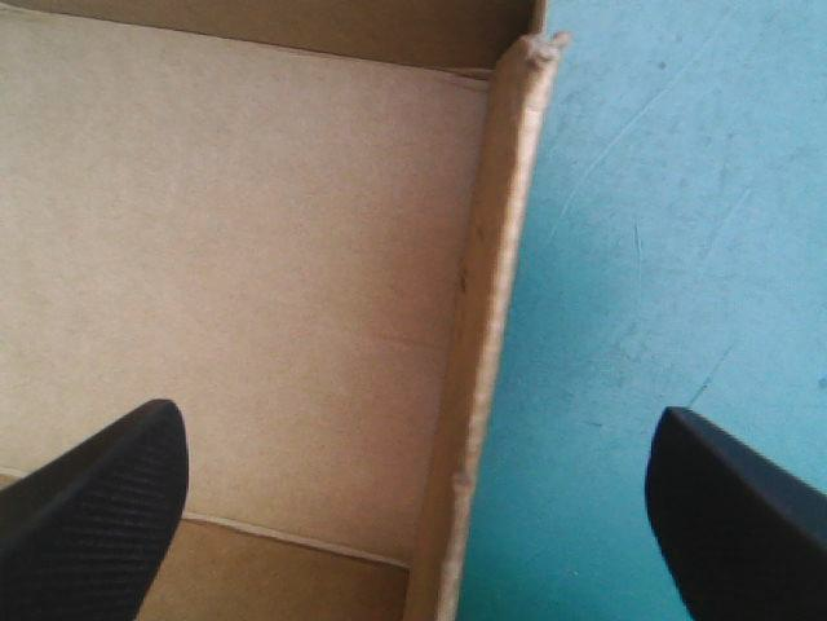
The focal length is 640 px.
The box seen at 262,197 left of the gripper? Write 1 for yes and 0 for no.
1

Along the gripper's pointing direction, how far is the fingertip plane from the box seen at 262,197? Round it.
5 in in the pointing direction.

